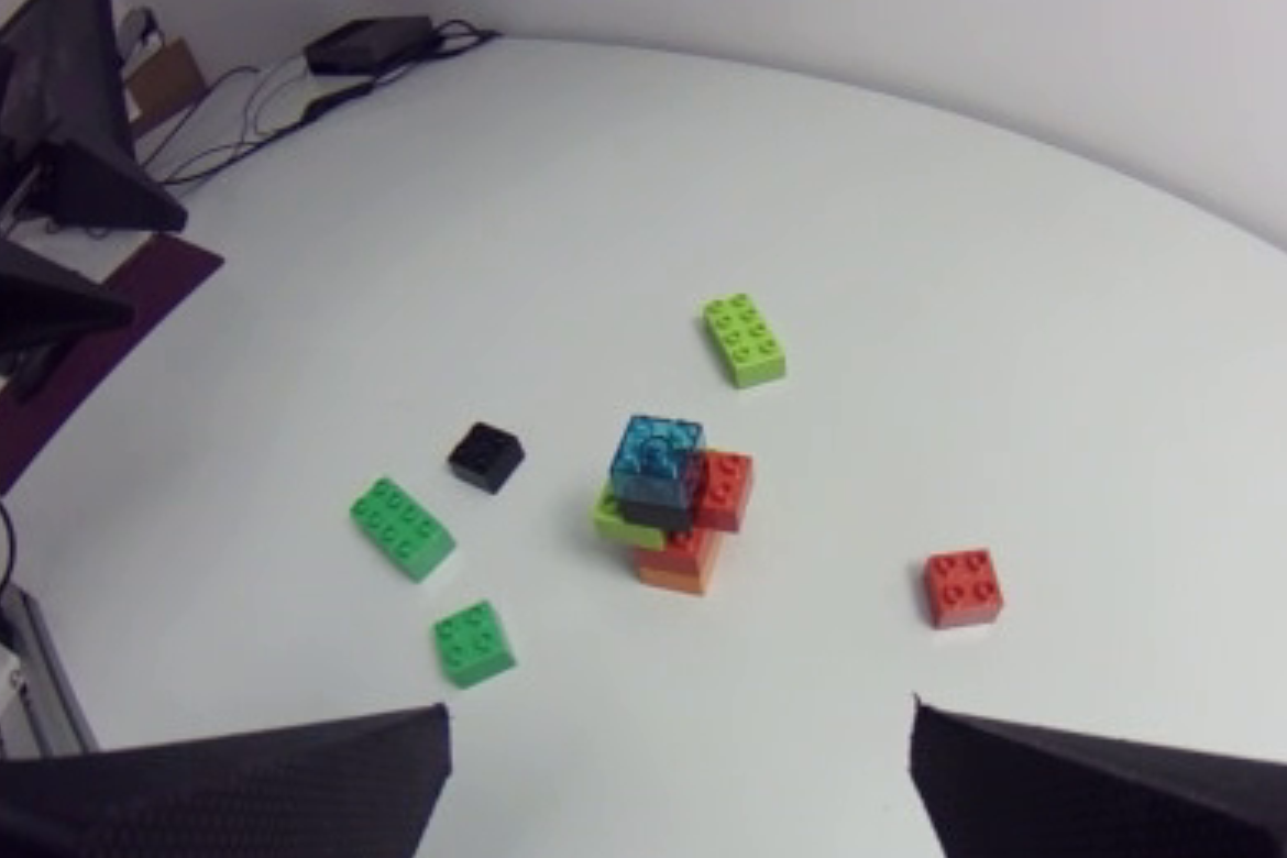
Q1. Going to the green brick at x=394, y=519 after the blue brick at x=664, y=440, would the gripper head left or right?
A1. left

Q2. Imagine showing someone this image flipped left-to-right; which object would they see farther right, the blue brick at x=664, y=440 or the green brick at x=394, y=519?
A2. the green brick

